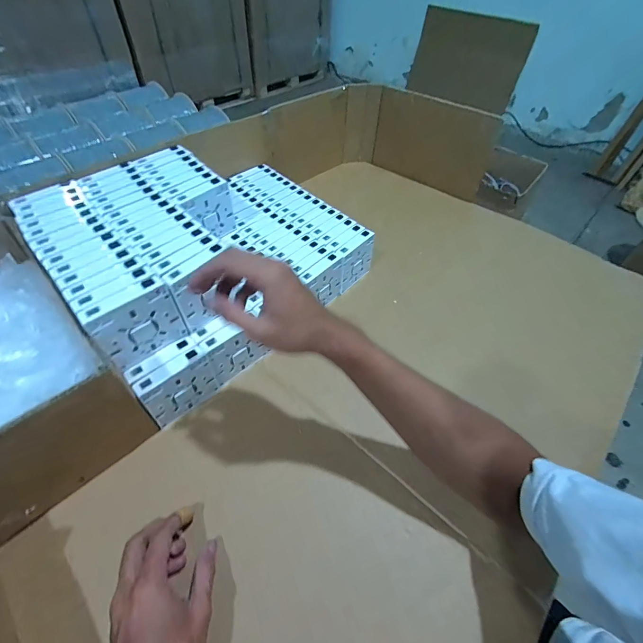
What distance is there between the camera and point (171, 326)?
0.413 m

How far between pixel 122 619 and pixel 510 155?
177.8cm

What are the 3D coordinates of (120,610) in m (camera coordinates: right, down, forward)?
(-0.162, 0.233, 0.276)

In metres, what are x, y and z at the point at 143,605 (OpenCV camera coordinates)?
(-0.143, 0.228, 0.275)

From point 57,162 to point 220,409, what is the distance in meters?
2.225

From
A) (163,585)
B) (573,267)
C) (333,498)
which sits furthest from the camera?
(573,267)

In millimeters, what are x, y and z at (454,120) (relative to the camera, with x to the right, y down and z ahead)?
(302, -457, 776)

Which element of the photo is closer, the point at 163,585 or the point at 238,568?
the point at 163,585

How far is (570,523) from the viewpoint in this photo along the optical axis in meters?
0.251

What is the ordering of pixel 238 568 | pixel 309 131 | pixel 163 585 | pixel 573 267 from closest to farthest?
1. pixel 163 585
2. pixel 238 568
3. pixel 573 267
4. pixel 309 131

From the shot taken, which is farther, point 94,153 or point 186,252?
point 94,153

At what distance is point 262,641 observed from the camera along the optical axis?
317 mm

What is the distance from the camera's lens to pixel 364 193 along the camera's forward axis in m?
0.794

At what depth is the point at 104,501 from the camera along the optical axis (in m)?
0.387

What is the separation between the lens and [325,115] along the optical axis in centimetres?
81.4

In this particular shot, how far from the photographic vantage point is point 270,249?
0.557 metres

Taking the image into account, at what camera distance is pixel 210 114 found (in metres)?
2.223

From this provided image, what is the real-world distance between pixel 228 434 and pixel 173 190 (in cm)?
35.4

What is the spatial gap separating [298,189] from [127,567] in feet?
2.023

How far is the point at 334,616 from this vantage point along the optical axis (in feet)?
1.090

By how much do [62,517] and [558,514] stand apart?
481 millimetres

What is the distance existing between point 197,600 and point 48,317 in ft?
1.214

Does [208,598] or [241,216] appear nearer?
[208,598]
